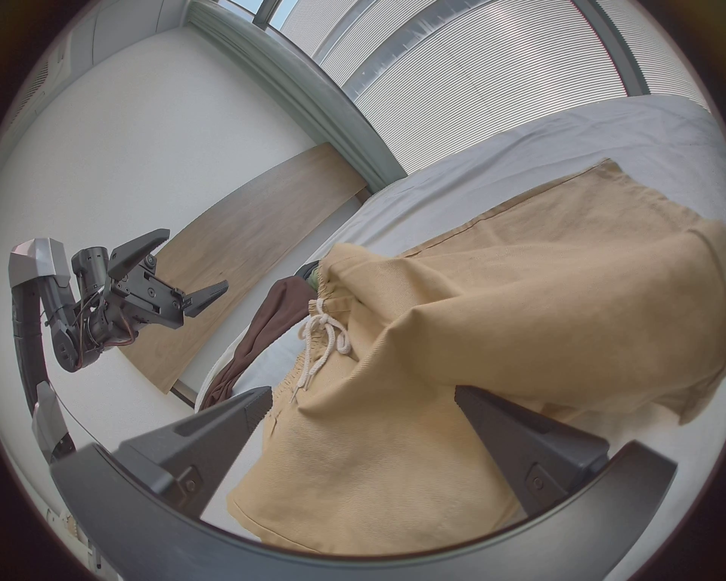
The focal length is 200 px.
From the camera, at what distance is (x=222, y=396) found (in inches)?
10.66

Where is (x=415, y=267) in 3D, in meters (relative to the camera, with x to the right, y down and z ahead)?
(0.035, -0.015, 0.127)

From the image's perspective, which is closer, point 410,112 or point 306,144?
point 410,112

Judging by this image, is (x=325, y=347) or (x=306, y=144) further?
(x=306, y=144)

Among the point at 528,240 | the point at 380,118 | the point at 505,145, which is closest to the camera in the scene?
the point at 528,240

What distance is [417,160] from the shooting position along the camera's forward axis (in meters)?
0.993

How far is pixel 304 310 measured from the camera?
0.322m

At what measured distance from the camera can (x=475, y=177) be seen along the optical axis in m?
0.350

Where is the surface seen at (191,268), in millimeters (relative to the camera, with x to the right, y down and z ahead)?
(-675, -88, 616)

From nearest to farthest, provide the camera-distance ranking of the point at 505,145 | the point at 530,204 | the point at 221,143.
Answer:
the point at 530,204 < the point at 505,145 < the point at 221,143

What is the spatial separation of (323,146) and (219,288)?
1.222m

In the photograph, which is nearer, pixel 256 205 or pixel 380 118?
pixel 256 205

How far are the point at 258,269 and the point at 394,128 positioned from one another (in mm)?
1052

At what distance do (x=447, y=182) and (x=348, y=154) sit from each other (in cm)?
88.2

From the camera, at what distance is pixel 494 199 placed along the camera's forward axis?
24.0 cm

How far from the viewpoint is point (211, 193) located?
0.714m

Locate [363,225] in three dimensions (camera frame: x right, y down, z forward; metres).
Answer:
(0.002, -0.231, 0.677)

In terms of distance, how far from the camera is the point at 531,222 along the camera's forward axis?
0.159m

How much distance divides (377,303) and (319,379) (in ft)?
0.345

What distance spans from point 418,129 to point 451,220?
97.1 cm

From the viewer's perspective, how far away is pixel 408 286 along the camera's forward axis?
12.9 cm

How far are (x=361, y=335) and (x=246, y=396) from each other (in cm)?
10.9

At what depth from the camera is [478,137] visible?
2.384 ft
